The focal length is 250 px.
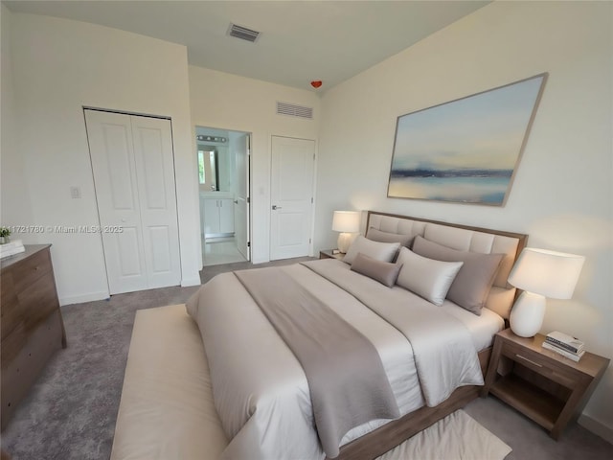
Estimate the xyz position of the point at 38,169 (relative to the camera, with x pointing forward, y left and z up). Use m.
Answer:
(2.37, 2.58, 0.59)

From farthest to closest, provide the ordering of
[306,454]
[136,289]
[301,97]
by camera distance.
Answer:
[301,97] → [136,289] → [306,454]

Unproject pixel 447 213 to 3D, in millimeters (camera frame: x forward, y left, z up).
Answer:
(2297, -1317, 156)

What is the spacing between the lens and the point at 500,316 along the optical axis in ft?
5.81

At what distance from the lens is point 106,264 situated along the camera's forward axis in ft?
9.16

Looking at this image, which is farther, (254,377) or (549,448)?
(549,448)

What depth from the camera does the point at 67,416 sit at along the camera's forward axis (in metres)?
1.44

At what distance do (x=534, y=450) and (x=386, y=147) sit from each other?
2.68m

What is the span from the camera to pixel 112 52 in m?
2.46

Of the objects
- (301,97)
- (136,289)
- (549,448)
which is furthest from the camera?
(301,97)

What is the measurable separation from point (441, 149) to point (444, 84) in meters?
0.59

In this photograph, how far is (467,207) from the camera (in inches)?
84.3

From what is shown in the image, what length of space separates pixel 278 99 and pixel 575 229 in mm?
3614

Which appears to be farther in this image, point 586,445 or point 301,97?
point 301,97

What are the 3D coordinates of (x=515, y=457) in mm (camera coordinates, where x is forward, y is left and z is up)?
(1321, -1122, -1220)

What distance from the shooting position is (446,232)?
2.17 metres

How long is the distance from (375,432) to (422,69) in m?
2.98

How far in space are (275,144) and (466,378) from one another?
356 centimetres

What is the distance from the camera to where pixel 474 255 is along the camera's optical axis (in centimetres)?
182

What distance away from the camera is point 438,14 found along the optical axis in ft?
6.79

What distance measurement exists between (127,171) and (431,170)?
3.21 m

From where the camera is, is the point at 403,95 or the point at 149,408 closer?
the point at 149,408

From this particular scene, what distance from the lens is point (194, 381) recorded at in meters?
1.32
